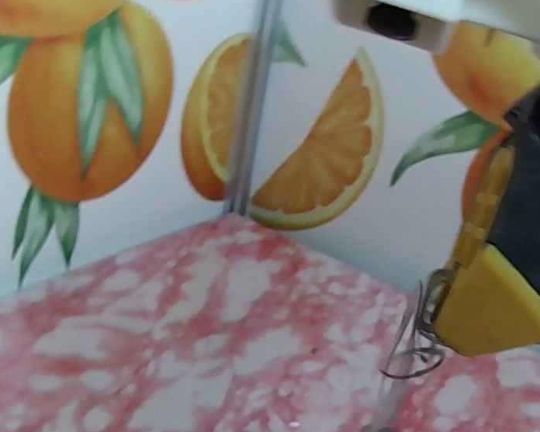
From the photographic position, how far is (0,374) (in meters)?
0.458

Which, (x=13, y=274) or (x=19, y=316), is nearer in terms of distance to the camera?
(x=19, y=316)

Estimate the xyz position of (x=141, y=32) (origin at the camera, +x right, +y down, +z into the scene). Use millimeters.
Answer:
(-170, -244, 650)

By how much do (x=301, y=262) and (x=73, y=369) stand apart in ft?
1.315

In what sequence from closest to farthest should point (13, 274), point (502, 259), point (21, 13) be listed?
point (502, 259)
point (21, 13)
point (13, 274)

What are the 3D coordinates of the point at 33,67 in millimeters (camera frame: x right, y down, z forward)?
(-271, -173, 539)

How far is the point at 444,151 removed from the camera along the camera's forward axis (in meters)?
0.724

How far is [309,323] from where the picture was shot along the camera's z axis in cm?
64.8

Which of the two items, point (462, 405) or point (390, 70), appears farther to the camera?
point (390, 70)

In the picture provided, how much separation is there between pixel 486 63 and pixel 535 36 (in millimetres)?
576

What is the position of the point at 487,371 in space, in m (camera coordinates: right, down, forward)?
(0.276, 0.194, 0.603)

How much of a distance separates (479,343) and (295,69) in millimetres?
745

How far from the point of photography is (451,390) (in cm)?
55.7

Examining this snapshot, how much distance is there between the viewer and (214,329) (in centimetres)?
60.3

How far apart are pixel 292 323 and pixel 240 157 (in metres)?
0.365

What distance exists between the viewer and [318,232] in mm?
881

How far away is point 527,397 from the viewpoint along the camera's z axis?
56.0 centimetres

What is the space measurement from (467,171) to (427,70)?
15.5cm

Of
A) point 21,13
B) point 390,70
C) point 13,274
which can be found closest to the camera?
point 21,13

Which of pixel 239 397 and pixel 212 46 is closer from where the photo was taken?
pixel 239 397

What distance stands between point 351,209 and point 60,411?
1.804ft

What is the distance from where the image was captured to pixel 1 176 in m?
0.553

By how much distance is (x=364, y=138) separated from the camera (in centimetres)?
79.6
